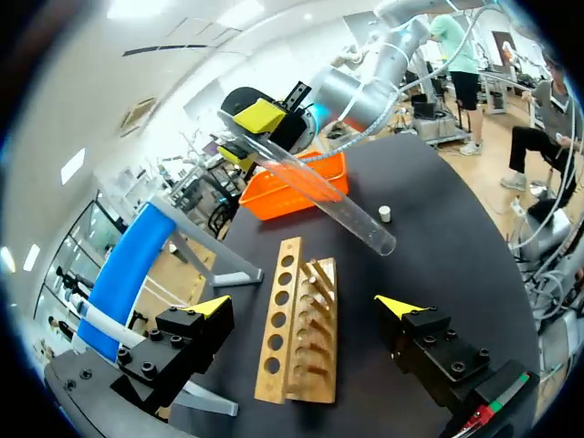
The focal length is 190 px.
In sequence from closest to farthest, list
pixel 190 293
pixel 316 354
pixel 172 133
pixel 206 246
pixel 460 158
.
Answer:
pixel 316 354
pixel 206 246
pixel 460 158
pixel 190 293
pixel 172 133

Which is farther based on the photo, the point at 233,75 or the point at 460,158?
the point at 233,75

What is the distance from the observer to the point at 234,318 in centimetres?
35.7

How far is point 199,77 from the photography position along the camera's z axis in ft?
9.42

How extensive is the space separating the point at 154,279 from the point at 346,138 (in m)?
3.69

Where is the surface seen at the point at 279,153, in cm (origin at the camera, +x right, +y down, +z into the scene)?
(-1.6, -5.5, 13.4)

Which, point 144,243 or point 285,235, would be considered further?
point 285,235

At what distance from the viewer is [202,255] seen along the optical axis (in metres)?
2.24

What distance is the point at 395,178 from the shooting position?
42.9cm

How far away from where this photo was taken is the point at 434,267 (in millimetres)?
247

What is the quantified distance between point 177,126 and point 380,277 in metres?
6.55

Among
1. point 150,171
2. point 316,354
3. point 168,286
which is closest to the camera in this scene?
point 316,354

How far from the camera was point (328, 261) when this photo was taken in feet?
1.12

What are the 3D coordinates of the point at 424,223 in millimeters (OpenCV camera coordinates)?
(229, -10, 309)

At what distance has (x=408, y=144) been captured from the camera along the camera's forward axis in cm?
50.9

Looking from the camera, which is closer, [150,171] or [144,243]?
[144,243]

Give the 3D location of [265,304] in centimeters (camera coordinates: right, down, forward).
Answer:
(-7.1, 14.7, 35.1)

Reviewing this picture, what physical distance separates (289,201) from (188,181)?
121.87 inches

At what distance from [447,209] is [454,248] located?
9.4 centimetres

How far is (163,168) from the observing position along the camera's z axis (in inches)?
85.31

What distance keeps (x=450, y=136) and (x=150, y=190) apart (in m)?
5.65

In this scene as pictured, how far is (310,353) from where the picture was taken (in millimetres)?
235

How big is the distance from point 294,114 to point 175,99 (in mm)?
5158
